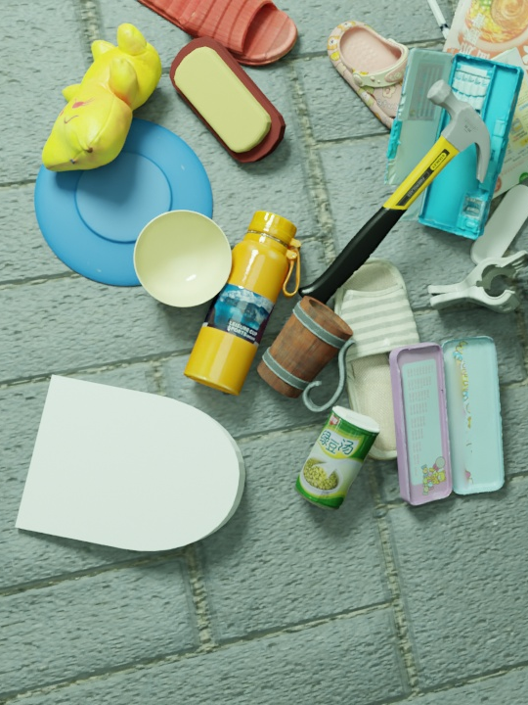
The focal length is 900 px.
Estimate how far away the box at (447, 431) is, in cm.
118.8
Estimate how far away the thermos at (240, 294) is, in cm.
115.7
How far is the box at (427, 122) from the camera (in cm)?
117.6
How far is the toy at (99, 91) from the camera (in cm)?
112.5
